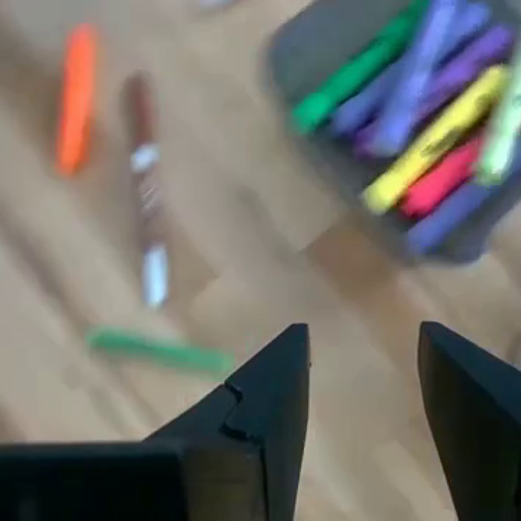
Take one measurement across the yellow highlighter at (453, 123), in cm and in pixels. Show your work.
Physical size ≈ 11.5 cm
Edges: (369, 208), (506, 71)
Size in the image = √((506 − 369)² + (208 − 71)²) = 194 px
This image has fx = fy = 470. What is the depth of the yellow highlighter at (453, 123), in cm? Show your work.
Depth = focal length × physical size / size in the image = 470 × 11.5 / 194 = 27.9 cm
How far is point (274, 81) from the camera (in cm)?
29.0
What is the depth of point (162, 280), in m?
0.273
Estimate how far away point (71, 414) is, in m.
0.263
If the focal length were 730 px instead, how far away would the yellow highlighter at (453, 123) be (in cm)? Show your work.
Depth = focal length × physical size / size in the image = 730 × 11.5 / 194 = 43.3 cm
